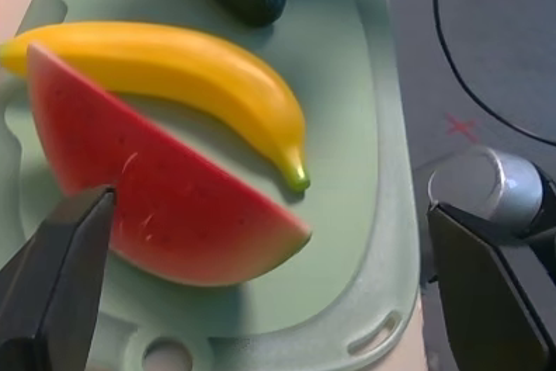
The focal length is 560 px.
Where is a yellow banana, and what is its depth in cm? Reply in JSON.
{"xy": [187, 66], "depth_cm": 24.9}
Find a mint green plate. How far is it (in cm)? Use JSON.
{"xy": [305, 323], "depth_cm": 21.3}
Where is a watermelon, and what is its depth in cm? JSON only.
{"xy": [193, 225], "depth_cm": 18.1}
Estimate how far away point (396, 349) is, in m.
0.215
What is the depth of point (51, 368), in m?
0.082
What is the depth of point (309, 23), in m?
0.325
